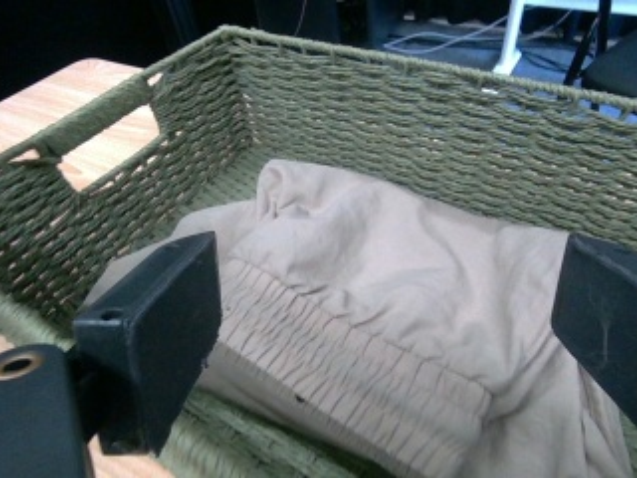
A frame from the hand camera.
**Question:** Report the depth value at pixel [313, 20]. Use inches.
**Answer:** About 59.0 in.

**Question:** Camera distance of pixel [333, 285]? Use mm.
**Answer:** About 270 mm.

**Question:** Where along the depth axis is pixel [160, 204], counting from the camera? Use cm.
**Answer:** About 36.3 cm.

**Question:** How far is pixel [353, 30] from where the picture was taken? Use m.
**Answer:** About 1.635 m.

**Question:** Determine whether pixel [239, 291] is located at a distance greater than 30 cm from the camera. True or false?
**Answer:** False.

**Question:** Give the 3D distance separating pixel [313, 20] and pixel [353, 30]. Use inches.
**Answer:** About 8.1 in.

